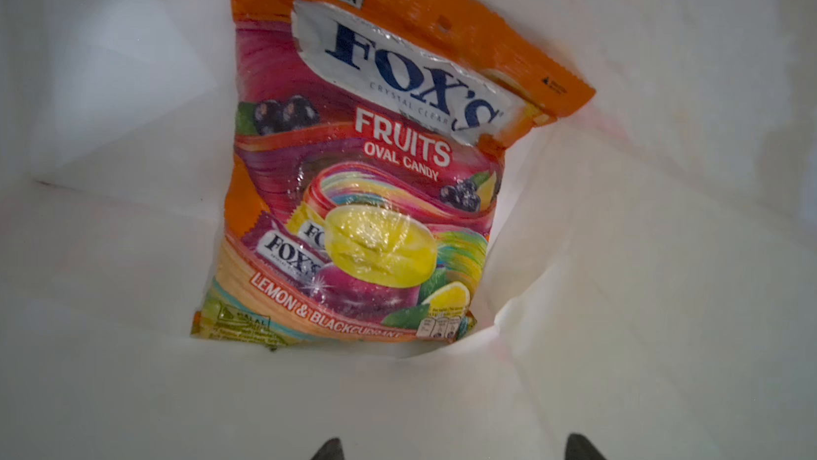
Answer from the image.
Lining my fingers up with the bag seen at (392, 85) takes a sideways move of 3 centimetres to the left.
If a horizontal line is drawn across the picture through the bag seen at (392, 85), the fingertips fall below it.
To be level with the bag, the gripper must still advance 11 centimetres.
